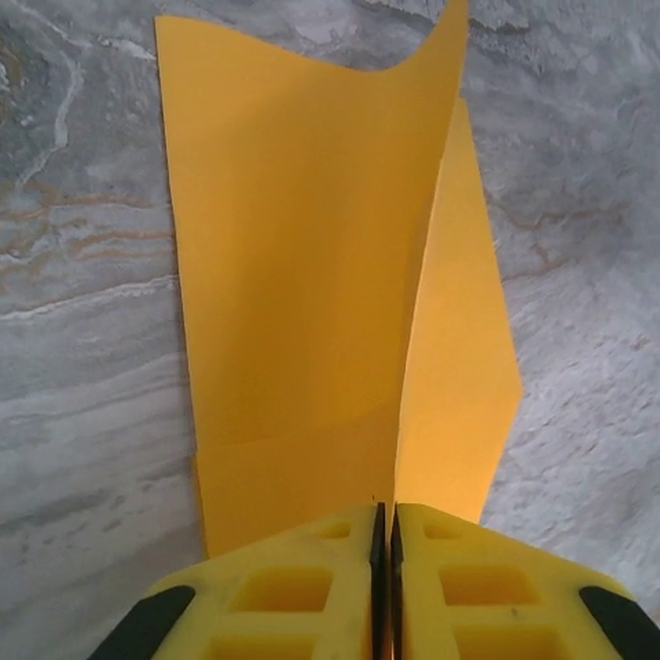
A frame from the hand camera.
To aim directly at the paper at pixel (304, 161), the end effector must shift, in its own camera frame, up.
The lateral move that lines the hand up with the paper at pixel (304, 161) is 2.1 centimeters to the left.
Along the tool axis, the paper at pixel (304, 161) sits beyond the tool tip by 7.0 centimeters.
